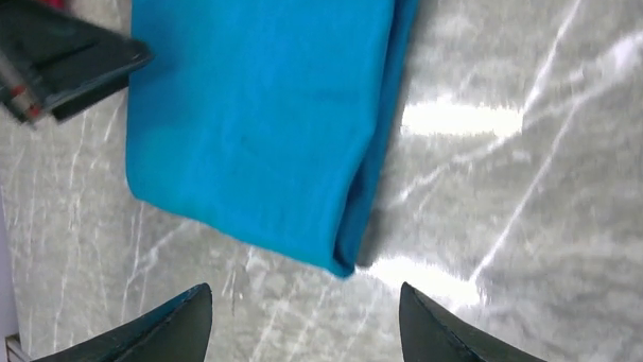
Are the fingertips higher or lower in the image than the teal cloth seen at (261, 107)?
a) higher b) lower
b

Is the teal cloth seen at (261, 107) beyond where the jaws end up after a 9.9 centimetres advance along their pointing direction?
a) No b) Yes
b

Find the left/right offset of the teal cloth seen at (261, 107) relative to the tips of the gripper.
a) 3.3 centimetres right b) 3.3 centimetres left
b

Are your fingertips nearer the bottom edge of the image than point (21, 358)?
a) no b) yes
a

